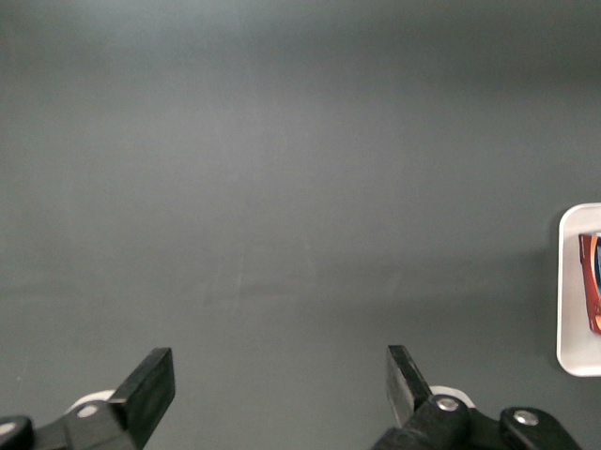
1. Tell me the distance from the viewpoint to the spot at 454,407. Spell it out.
Four inches.
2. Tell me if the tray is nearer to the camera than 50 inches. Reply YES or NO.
YES.
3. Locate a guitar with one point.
Not in this picture.
